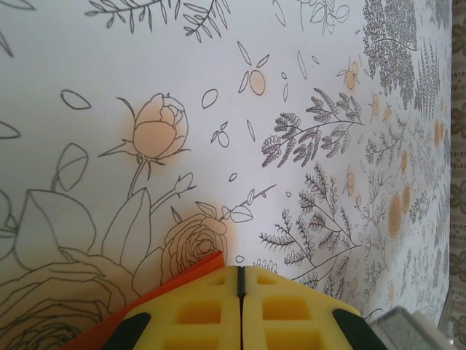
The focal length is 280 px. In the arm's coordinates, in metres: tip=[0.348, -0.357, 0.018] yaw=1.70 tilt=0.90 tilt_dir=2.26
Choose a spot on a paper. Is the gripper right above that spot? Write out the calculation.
Paper: pixel (186, 277)
Going straight down, the gripper lands at: (227, 274)
Gap right in the picture ~ -0.019 m
Gap up in the picture ~ 0.006 m
Picture right, in the arm's axes = (cos(yaw), sin(yaw)) = (cos(1.70), sin(1.70)) = (-0.129, 0.992)
Picture up, in the arm's axes = (-sin(yaw), cos(yaw)) = (-0.992, -0.129)
Move = gap right * picture right + gap up * picture up = -0.019 * (-0.129, 0.992) + 0.006 * (-0.992, -0.129) = (-0.004, -0.020) m
New position = tip + move = (0.348, -0.357) + (-0.004, -0.020) = (0.344, -0.377) m
Length of the move = sqrt((-0.004)**2 + (-0.020)**2) = 0.02040 m
Lined up (within 0.02 m)? 0.02040 >= 0.02, so no
